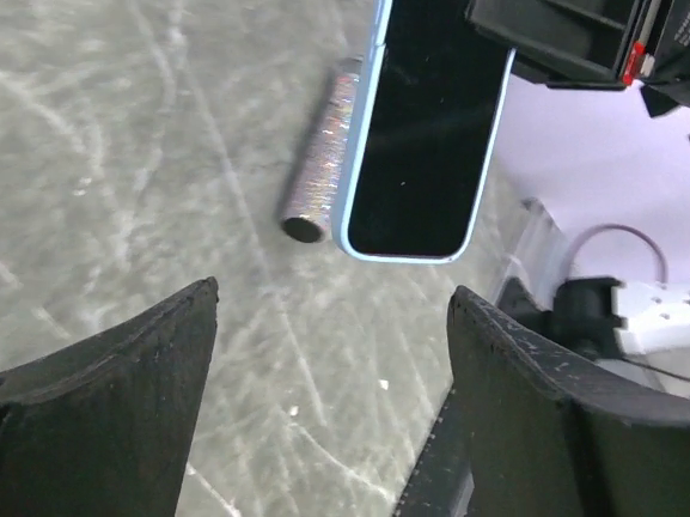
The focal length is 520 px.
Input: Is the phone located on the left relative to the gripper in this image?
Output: No
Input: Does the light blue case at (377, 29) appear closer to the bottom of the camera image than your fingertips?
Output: No
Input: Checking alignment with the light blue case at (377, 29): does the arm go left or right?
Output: Right
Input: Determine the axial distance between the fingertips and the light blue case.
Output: Approx. 11 centimetres
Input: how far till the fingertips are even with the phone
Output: Approx. 11 centimetres
